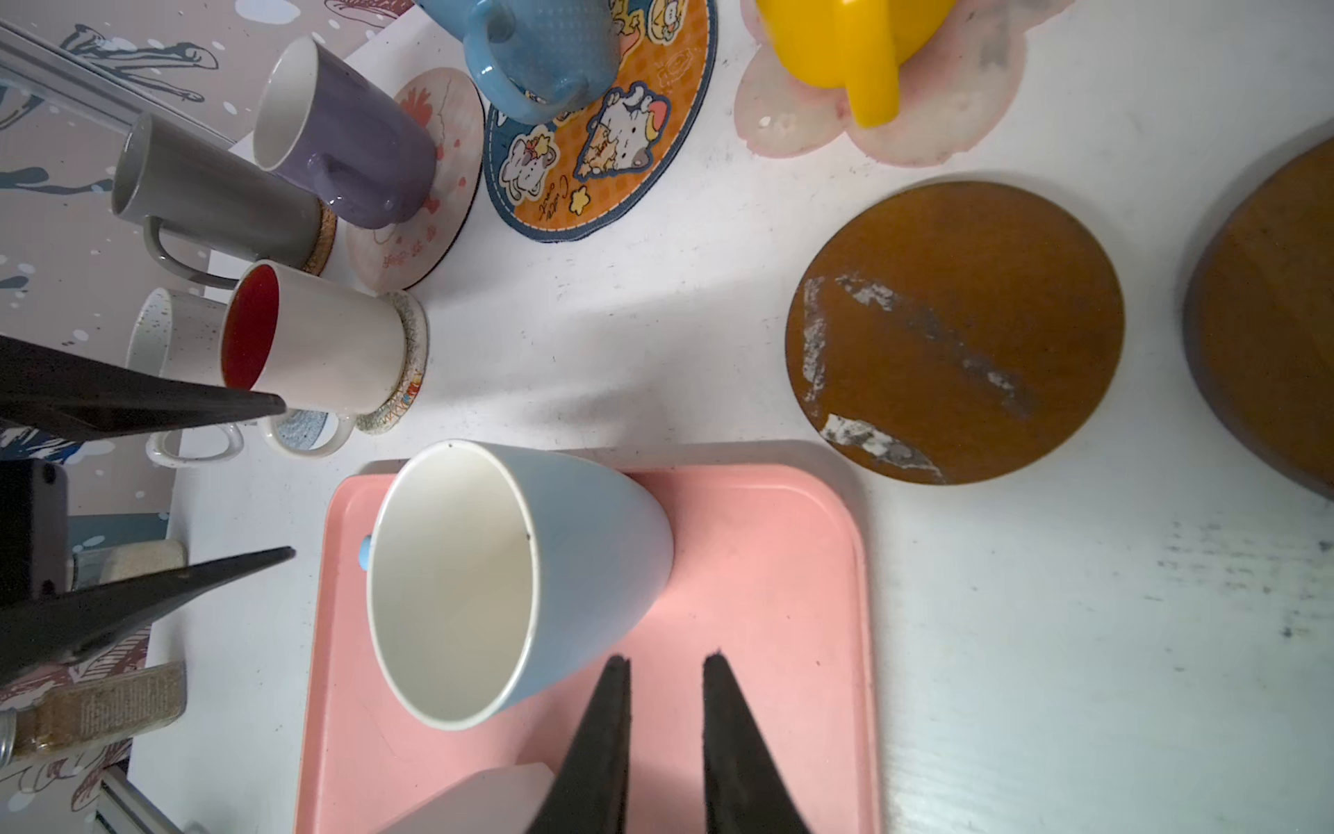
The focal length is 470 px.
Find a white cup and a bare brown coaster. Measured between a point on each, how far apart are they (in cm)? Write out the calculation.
White cup: pixel (313, 337), depth ≈ 28.8 cm
Bare brown coaster: pixel (956, 317), depth ≈ 17.3 cm
Offset across the image ≈ 32.4 cm
Depth offset = 28.8 - 17.3 = 11.5 cm
Straight-line distance = √(offset across the image² + depth offset²) = √(32.4² + 11.5²) = 34.4 cm
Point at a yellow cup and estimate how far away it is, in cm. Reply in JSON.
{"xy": [845, 44], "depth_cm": 14.4}
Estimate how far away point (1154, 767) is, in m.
0.14
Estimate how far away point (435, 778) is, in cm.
28.3
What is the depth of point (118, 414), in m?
0.18
